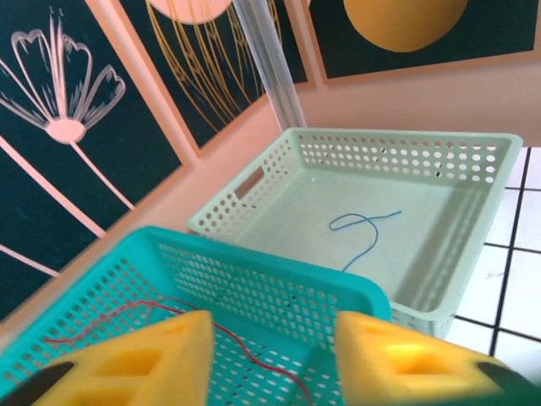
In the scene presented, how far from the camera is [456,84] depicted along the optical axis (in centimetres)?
50.8

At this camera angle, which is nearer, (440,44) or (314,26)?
(440,44)

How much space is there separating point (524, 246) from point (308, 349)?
251mm

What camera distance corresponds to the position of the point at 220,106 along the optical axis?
58.9 centimetres

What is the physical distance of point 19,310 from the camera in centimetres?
38.7

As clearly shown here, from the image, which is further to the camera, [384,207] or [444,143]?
[384,207]

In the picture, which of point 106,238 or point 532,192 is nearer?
point 532,192

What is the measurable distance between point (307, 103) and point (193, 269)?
1.435 ft

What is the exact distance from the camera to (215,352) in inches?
14.83

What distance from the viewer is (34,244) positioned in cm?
39.1

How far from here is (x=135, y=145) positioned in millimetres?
475

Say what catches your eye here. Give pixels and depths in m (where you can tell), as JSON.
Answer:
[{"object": "pale green basket", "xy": [397, 156], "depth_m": 0.469}, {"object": "thin red cable", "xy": [248, 352]}]

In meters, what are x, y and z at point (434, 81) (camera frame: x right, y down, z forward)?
(0.262, -0.195, 0.524)

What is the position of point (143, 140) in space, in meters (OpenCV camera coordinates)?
(-0.182, -0.093, 0.483)

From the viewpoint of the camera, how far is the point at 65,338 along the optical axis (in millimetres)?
377

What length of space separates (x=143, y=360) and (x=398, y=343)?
56 millimetres

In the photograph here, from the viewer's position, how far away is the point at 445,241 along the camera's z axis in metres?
0.384

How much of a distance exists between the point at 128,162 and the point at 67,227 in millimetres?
116
